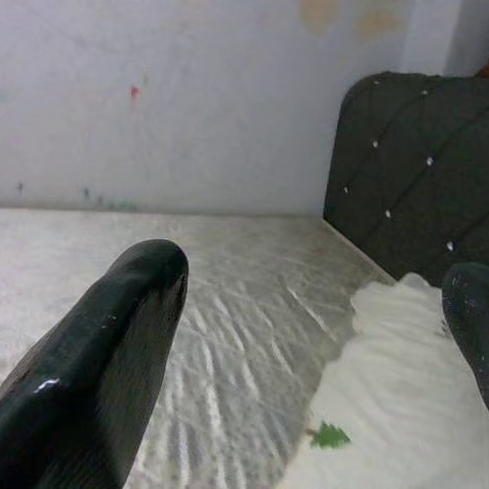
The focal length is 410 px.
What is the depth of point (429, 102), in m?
1.09
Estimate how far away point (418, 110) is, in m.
1.12
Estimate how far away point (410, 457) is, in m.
0.45
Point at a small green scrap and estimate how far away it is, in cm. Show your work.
Position in the image: (330, 437)
Edge pixels: (311, 435), (346, 435)
Size in pixels = 346 - 311 = 35 px
Physical size ≈ 4.3 cm
Distance = focal length * physical size / size in pixels = 410 * 4.3 / 35 = 50.4 cm
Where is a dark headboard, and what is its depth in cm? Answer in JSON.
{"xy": [434, 209], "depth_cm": 104.4}
